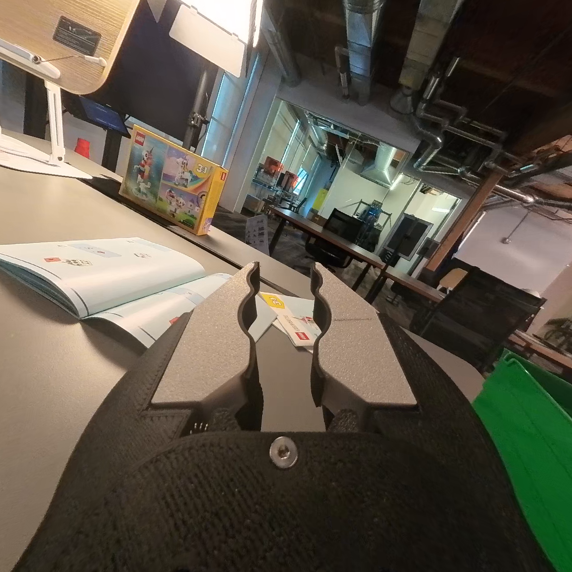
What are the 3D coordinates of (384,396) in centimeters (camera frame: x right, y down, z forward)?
(2.7, 3.0, 6.5)

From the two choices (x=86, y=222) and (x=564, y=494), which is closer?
(x=564, y=494)

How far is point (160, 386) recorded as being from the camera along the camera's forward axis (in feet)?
0.222

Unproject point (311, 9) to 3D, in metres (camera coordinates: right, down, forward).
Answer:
(0.340, -3.657, 3.169)

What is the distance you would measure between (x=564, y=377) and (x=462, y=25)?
517.5cm

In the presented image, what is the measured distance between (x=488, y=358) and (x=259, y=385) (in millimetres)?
2084

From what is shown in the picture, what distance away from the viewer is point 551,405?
18.1 centimetres

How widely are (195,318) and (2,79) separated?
9.660 ft

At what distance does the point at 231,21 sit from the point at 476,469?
840 mm

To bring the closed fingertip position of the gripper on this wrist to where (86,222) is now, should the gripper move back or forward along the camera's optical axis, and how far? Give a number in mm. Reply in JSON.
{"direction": "forward", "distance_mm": 184}

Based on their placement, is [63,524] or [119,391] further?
[119,391]

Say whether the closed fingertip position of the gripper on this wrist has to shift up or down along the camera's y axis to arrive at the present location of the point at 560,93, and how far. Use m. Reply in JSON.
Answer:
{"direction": "up", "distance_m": 2.192}

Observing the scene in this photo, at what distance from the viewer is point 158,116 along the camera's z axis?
1.693 metres

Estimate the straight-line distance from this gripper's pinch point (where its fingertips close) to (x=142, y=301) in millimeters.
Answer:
155

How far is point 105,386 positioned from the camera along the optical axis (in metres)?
0.154

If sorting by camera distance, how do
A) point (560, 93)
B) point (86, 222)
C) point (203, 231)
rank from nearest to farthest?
point (86, 222) → point (203, 231) → point (560, 93)

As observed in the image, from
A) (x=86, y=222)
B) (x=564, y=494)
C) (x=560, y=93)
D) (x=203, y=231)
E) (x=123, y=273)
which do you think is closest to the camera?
(x=564, y=494)

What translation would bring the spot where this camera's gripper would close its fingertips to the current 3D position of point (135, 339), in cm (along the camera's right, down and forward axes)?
(-12.2, 5.7, 4.3)

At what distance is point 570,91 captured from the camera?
8.905ft

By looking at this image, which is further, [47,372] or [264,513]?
[47,372]

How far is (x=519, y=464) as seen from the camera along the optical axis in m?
0.184

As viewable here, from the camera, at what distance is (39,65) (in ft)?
1.218

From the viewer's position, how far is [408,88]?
3505 mm

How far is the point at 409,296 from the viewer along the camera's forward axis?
215.3 centimetres

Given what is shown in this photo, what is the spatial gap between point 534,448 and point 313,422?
0.534 ft

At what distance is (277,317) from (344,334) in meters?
0.246

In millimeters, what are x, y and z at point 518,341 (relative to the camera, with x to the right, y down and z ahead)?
(1853, 440, 1912)
